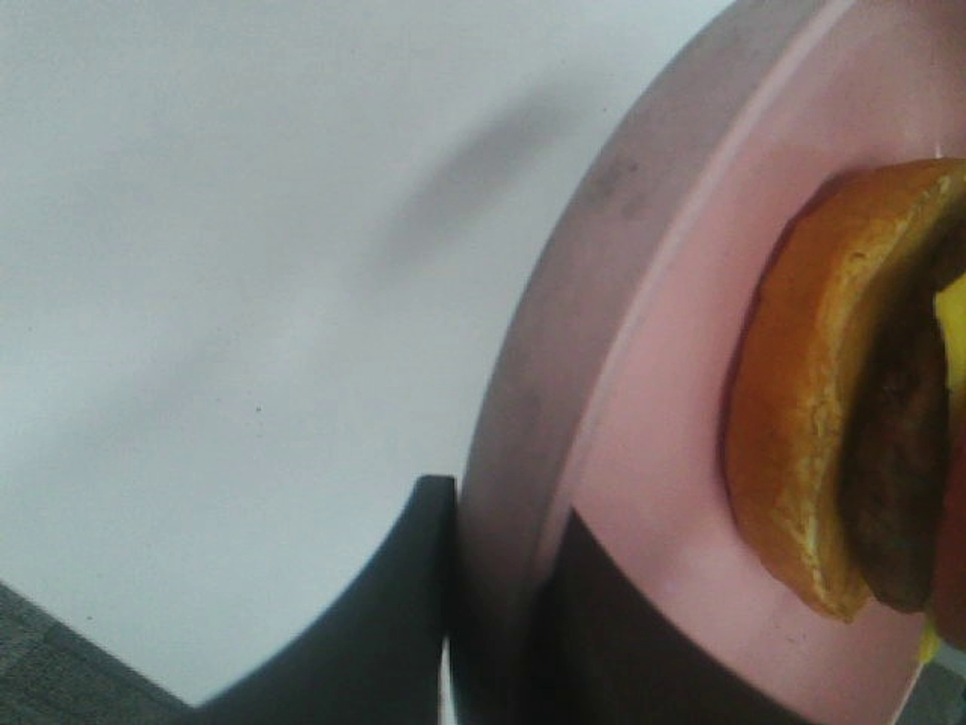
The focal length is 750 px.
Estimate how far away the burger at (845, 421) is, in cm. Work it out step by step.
Physical span: about 8.3 cm
Edges: (845, 175), (845, 620)
Span in the image = 620 - 175 = 445 px
Distance = focal length * physical span / span in the image = 750 * 8.3 / 445 = 14.0 cm
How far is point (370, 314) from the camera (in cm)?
24.4
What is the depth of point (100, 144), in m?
0.19
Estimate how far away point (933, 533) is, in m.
0.12
